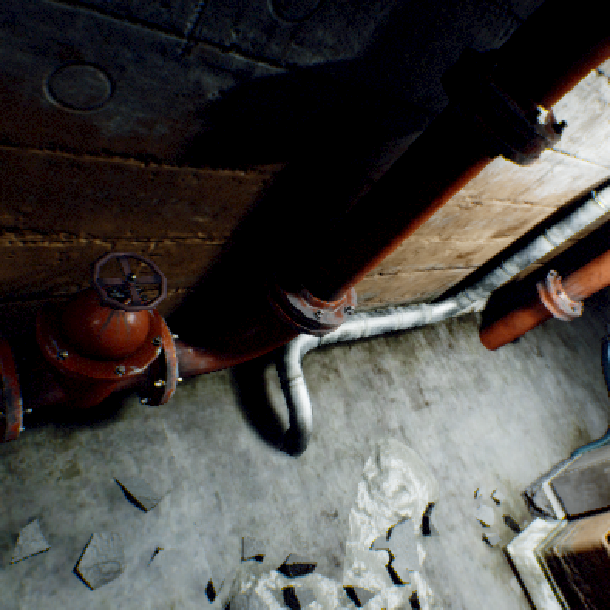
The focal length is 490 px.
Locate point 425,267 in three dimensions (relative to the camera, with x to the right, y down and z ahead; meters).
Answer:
(0.71, -0.21, 2.77)

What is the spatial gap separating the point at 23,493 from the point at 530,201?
8.40 feet

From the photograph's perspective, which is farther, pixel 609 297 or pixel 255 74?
pixel 609 297

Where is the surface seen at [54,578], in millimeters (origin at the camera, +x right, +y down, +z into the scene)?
(-833, 930, 1787)

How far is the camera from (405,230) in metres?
1.67

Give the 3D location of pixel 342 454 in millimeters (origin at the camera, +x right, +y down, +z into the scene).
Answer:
(216, 803, 2633)

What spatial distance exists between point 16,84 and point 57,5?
177 millimetres

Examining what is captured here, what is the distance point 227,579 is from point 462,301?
219cm

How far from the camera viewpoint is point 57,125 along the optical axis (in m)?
1.07

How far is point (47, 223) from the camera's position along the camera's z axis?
51.9 inches

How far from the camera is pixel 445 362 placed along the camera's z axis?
11.5 ft

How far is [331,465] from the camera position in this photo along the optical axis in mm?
2566

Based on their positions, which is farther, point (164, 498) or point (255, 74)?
point (164, 498)

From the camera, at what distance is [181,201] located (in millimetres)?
1432

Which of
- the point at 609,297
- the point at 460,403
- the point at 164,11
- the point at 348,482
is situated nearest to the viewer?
the point at 164,11

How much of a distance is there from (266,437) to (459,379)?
168 cm

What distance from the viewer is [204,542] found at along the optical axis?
2074mm

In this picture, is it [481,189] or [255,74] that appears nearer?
[255,74]

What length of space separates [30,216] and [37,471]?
43.0 inches

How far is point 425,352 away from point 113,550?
2.28 meters

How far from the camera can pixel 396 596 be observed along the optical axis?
2324 millimetres

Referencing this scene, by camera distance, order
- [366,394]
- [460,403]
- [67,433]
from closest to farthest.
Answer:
[67,433]
[366,394]
[460,403]

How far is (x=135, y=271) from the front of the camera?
166 centimetres
